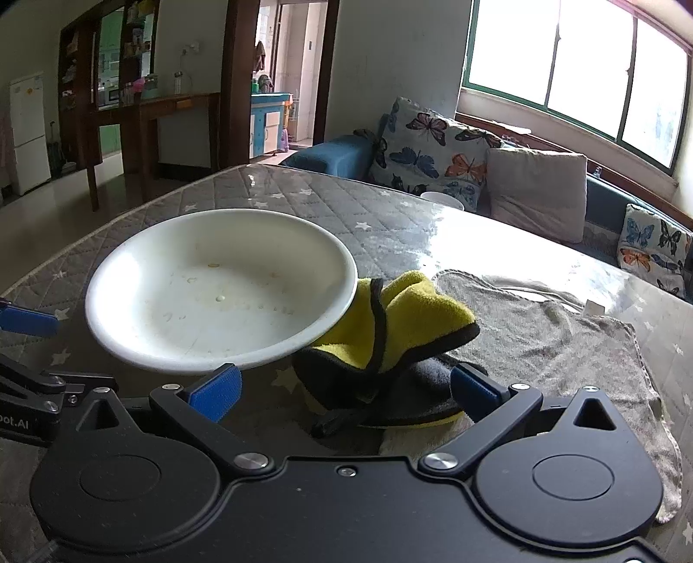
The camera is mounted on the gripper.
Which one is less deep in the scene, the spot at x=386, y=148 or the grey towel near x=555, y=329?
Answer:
The grey towel near x=555, y=329.
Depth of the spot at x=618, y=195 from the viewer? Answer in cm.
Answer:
128.3 cm.
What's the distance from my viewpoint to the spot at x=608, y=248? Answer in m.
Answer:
1.372 m.
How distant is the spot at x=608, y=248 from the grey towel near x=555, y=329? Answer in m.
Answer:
1.679 m.
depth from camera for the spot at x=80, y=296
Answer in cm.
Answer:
24.3 cm.
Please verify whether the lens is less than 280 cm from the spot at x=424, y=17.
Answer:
Yes.
